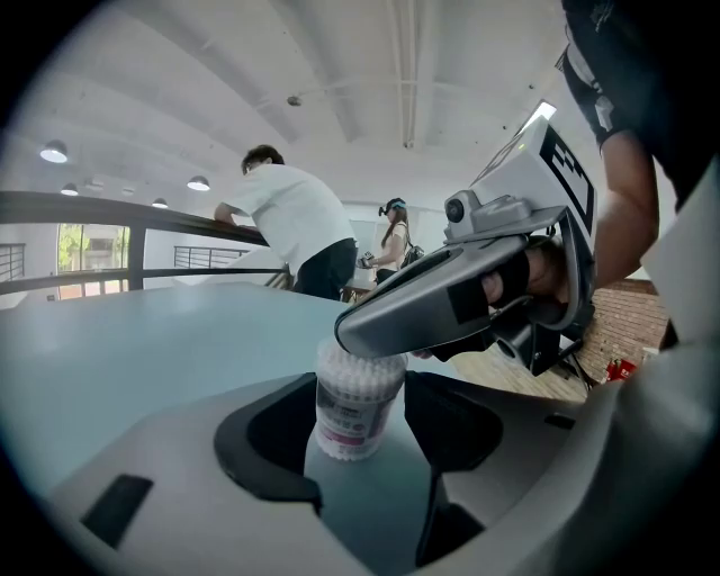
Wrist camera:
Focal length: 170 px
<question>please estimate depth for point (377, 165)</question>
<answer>It's roughly 9.1 ft from the lens.</answer>
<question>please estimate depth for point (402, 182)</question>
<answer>It's roughly 9.0 ft from the lens.</answer>
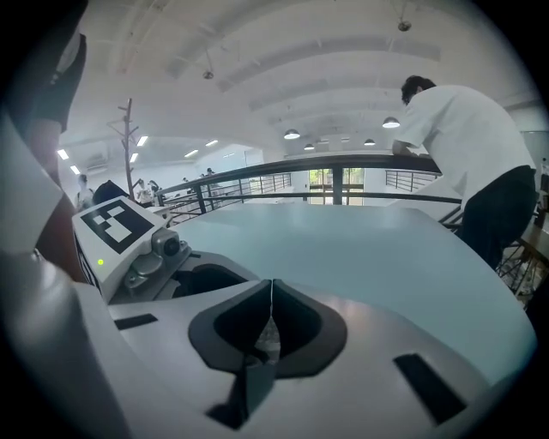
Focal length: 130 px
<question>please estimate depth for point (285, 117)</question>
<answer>It's roughly 14.2 ft from the lens.</answer>
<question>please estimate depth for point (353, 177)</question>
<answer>It's roughly 18.3 ft from the lens.</answer>
